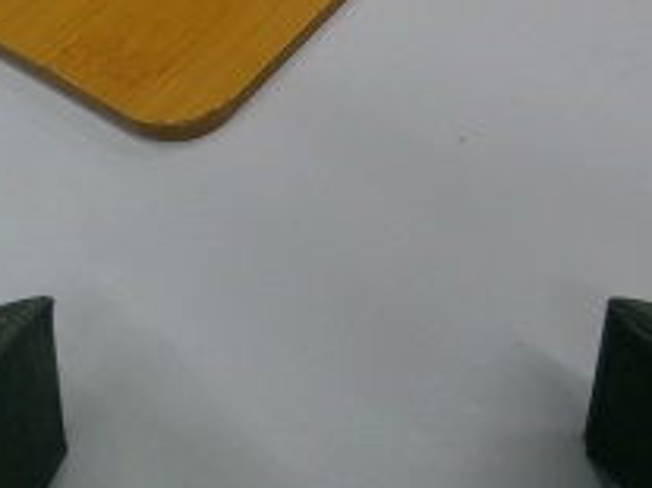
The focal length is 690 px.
**Question:** Give me the range from the camera to the surface at (x=20, y=429).
A. 7.4 centimetres B. 11.0 centimetres
**Answer:** A. 7.4 centimetres

**Question:** What's the distance to the surface at (x=640, y=29) from the camera position?
A. 10.2 centimetres B. 15.6 centimetres
**Answer:** B. 15.6 centimetres

**Question:** Camera-wise, the surface at (x=181, y=366) or the surface at (x=80, y=39), which is closer?
A. the surface at (x=181, y=366) B. the surface at (x=80, y=39)
**Answer:** A. the surface at (x=181, y=366)

**Question:** what is distance of the surface at (x=590, y=467) to the camera
A. 18.5 centimetres B. 10.3 centimetres C. 5.7 centimetres
**Answer:** B. 10.3 centimetres

**Question:** Compute the depth of the surface at (x=388, y=470) in camera coordinates.
A. 10.0 centimetres B. 6.7 centimetres
**Answer:** A. 10.0 centimetres

**Question:** How far off is the surface at (x=80, y=39) from the surface at (x=640, y=29)?
A. 34.3 centimetres B. 20.2 centimetres C. 58.4 centimetres D. 11.9 centimetres
**Answer:** D. 11.9 centimetres

**Question:** So how far away from us is the surface at (x=584, y=445) in this picture?
A. 10.5 centimetres B. 7.3 centimetres
**Answer:** A. 10.5 centimetres

